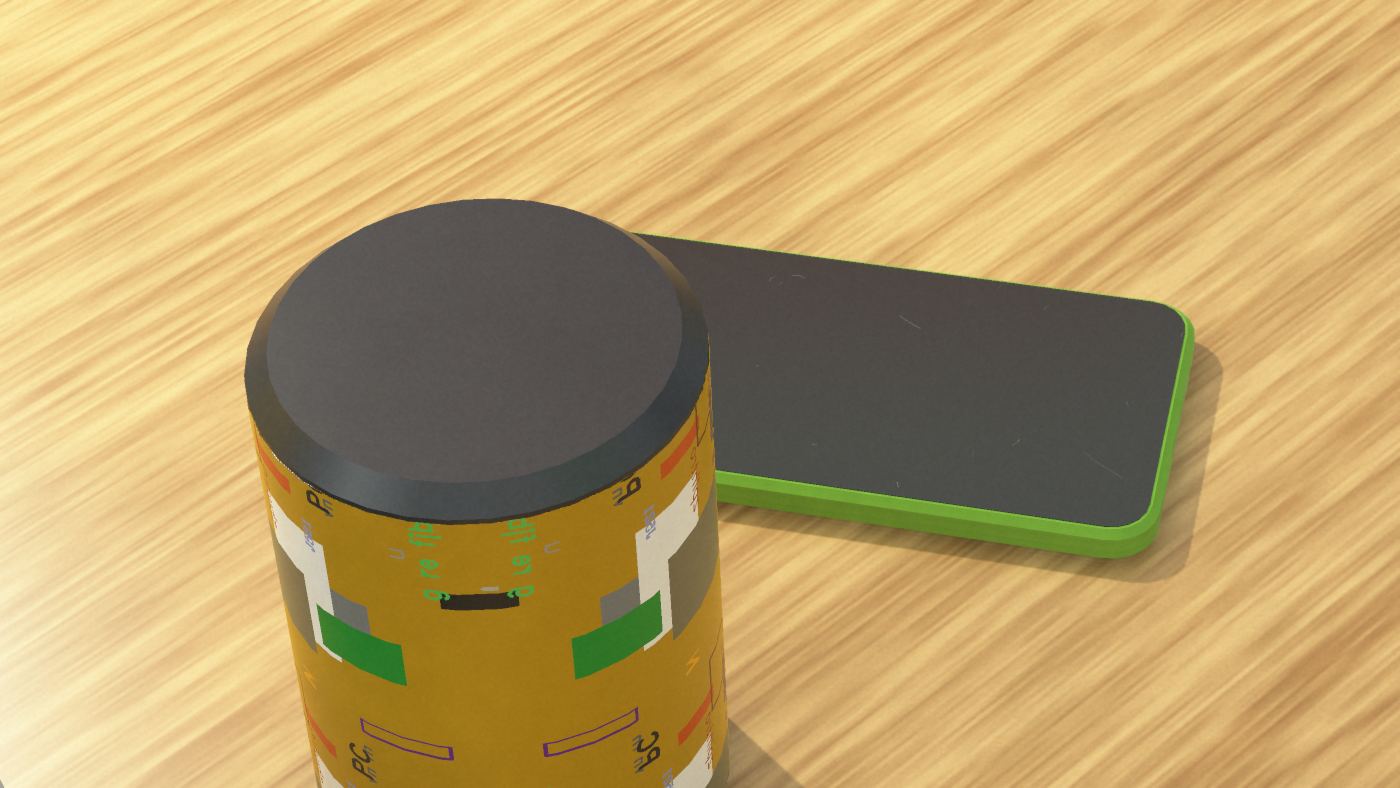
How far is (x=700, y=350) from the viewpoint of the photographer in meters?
0.533

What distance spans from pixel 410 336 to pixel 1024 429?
166 mm

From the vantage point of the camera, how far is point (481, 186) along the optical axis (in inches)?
28.73

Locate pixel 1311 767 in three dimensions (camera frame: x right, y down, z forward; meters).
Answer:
(0.110, 0.067, 0.605)

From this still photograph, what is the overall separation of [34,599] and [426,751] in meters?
0.129

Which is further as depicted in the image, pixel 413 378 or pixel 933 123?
pixel 933 123

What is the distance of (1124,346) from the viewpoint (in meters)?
0.674

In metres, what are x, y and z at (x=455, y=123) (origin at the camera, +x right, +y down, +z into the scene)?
(-0.054, -0.060, 0.745)

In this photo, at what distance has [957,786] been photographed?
0.605 m

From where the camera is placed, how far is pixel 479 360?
529 mm

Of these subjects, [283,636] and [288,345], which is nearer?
[288,345]

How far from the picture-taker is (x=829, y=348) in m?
0.677

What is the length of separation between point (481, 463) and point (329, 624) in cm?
4.6

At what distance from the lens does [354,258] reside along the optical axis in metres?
0.548

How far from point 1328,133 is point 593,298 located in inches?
9.84

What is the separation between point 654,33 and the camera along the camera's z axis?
0.766 m

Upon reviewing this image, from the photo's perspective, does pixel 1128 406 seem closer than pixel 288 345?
No

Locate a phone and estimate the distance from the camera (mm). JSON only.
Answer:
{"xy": [939, 398], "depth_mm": 665}
